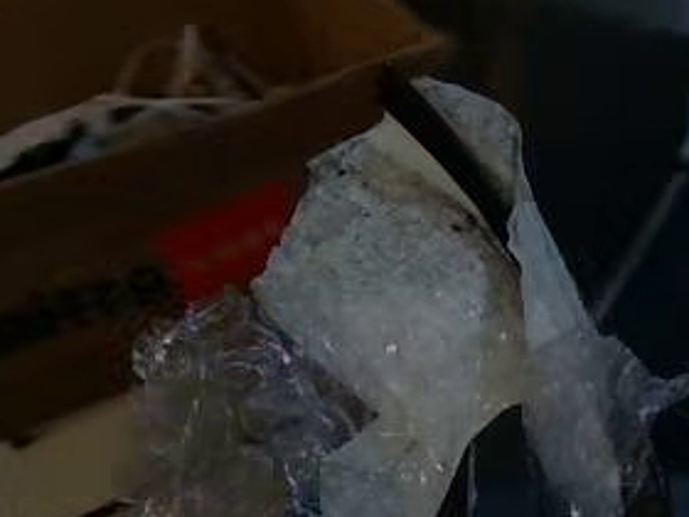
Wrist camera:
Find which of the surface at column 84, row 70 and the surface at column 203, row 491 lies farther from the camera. Probably the surface at column 84, row 70.
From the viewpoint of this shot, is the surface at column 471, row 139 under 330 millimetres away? Yep
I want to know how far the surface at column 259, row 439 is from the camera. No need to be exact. That's 146 millimetres.
